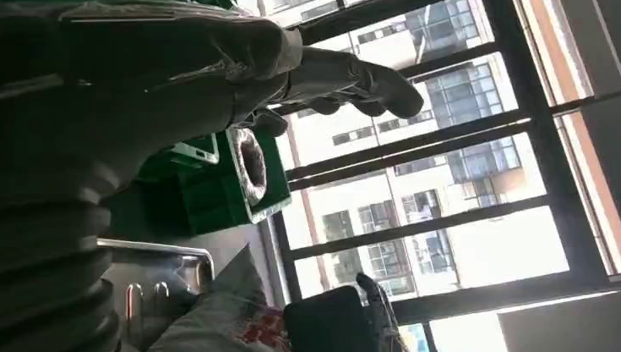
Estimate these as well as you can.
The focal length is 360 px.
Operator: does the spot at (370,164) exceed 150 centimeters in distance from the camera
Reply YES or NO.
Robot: YES
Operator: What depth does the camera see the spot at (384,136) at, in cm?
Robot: I'd estimate 248.4 centimeters.
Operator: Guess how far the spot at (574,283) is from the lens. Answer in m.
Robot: Its depth is about 2.079 meters.
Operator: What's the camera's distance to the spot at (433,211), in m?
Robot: The depth is 2.378 meters.
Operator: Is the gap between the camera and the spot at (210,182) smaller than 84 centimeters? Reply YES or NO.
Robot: YES
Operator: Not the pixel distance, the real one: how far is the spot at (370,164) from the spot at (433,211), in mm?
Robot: Straight line: 520 millimeters.
